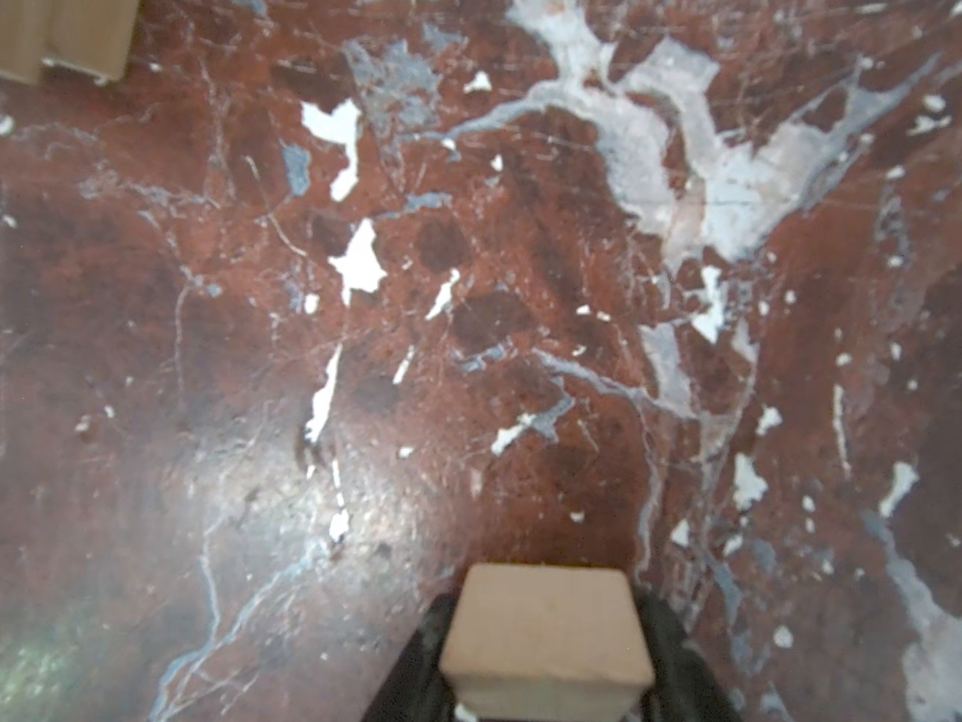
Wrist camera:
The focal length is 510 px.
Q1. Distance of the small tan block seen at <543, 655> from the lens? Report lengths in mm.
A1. Depth: 75 mm.

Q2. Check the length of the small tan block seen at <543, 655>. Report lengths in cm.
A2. Roughly 3.1 cm.

